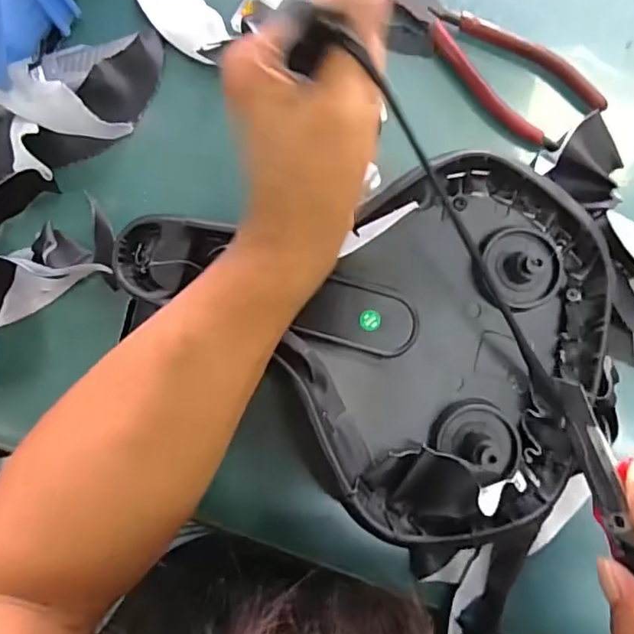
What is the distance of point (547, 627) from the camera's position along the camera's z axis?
0.33 m

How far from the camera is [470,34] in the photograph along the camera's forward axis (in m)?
0.33

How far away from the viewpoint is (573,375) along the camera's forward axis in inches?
11.44

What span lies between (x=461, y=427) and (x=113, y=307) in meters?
0.20

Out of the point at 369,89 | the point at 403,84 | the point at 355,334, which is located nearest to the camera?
the point at 369,89

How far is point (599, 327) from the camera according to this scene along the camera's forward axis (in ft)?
0.93

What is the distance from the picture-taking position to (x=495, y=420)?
279 mm

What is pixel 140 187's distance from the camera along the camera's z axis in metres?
0.34

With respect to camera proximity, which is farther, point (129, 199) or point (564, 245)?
point (129, 199)

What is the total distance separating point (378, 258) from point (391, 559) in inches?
6.63

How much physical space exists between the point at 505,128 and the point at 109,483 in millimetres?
285

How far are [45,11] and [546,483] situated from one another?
375 millimetres

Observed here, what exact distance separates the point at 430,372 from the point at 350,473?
6.2cm

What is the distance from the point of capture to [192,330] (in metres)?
0.22

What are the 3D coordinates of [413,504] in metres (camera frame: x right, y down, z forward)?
(0.044, 0.084, 0.272)

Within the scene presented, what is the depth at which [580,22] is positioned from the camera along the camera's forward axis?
0.34m

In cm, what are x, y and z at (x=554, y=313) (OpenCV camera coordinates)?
(12.5, -0.4, 29.6)

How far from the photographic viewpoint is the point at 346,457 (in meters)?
0.27

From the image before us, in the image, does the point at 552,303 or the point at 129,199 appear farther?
the point at 129,199

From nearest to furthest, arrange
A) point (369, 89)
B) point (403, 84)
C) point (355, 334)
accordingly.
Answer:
point (369, 89)
point (355, 334)
point (403, 84)

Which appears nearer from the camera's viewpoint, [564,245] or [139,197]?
[564,245]

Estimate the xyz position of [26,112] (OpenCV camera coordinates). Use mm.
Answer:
(-174, -124, 321)

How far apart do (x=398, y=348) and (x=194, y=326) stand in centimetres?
10.7
